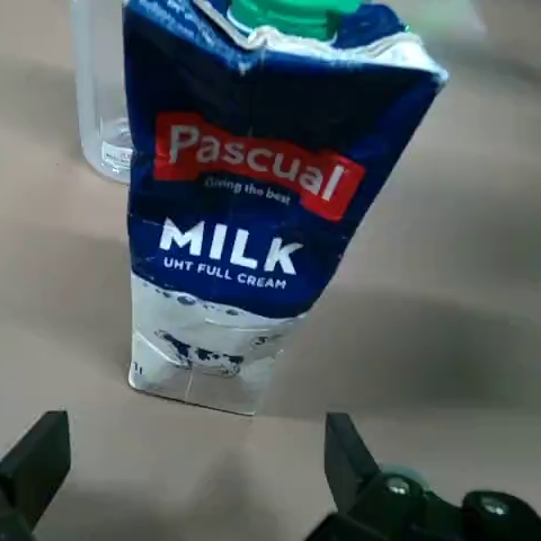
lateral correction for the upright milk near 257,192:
Right: 1.9 centimeters
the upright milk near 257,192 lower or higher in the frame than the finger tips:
Higher
